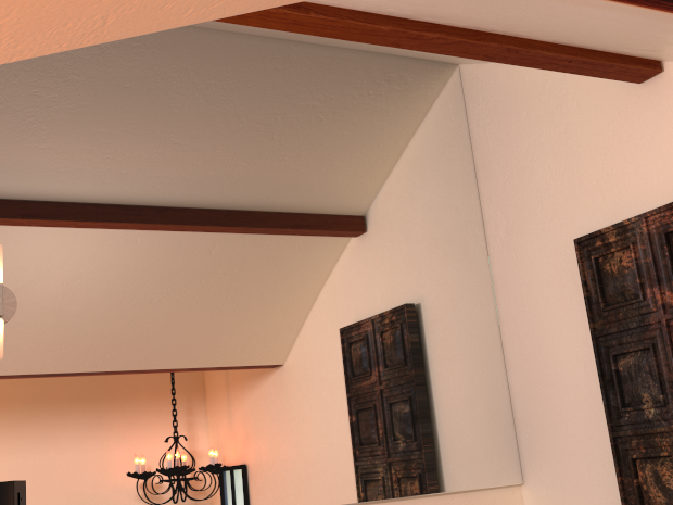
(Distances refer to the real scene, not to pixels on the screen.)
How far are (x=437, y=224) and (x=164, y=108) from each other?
3.58ft

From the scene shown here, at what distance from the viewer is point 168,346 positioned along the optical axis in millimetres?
3030

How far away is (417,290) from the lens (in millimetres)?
3491

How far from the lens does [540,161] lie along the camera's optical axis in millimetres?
3423

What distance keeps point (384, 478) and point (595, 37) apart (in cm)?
162

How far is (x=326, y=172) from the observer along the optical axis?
3468mm

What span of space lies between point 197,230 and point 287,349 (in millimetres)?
489

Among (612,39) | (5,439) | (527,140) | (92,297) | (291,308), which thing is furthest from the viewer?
(527,140)

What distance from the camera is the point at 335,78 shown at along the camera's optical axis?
142 inches

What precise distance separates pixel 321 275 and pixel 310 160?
0.43 metres

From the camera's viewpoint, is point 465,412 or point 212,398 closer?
point 212,398

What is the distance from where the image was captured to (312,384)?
10.5ft

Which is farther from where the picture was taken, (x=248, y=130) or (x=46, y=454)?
(x=248, y=130)

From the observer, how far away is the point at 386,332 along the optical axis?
3.39 metres

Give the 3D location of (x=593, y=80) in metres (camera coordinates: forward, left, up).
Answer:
(3.19, -0.86, 0.58)

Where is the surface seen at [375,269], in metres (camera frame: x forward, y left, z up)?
(3.44, -0.14, -0.06)

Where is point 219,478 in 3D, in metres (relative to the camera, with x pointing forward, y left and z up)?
(2.99, 0.36, -0.69)

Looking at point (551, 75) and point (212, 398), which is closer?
point (212, 398)

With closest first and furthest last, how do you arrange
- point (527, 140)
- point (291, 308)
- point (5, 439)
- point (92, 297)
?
point (5, 439), point (92, 297), point (291, 308), point (527, 140)

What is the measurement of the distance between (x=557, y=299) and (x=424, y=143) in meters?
0.82

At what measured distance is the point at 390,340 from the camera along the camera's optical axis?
338cm

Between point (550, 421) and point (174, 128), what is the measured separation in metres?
1.64

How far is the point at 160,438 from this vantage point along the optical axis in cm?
295
